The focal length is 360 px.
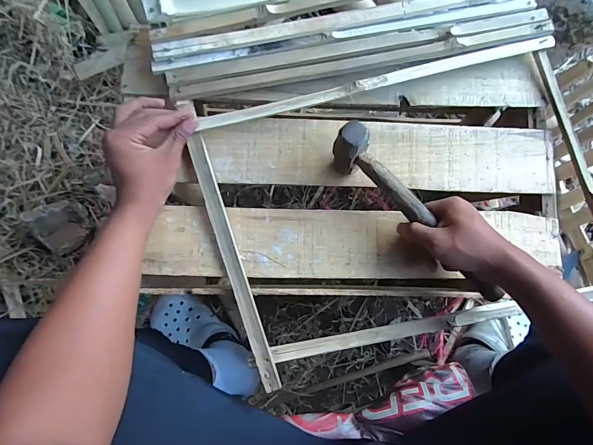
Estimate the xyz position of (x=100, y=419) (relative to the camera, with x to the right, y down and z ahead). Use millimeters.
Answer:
(-165, 169, 321)

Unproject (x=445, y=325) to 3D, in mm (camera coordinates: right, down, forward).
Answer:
(192, 132, 436)

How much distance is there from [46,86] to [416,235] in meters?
0.845

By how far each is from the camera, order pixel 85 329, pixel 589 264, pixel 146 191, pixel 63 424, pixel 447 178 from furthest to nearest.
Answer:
pixel 589 264 > pixel 447 178 > pixel 146 191 > pixel 85 329 > pixel 63 424

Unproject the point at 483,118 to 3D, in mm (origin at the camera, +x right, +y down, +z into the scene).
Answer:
(358, -196, 655)

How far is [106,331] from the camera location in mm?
355

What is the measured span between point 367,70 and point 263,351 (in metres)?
0.395

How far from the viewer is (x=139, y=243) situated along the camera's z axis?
421 mm

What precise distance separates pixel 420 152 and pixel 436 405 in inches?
15.49

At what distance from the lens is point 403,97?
19.62 inches

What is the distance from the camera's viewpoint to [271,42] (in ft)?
1.595

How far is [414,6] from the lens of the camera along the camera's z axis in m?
0.477

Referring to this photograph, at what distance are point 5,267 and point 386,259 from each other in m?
0.754

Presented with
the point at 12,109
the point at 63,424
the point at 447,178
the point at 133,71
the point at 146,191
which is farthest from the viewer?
the point at 12,109

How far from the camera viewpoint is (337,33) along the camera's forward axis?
48.4 centimetres

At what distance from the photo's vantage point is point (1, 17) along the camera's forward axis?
2.606 feet

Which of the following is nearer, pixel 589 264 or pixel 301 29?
pixel 301 29

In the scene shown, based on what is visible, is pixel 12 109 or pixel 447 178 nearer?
pixel 447 178

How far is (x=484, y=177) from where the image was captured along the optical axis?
47.4 cm

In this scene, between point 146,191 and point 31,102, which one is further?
point 31,102

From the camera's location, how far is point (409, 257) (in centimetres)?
45.0

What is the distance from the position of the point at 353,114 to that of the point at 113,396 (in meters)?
0.665

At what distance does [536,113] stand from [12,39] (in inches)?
39.17
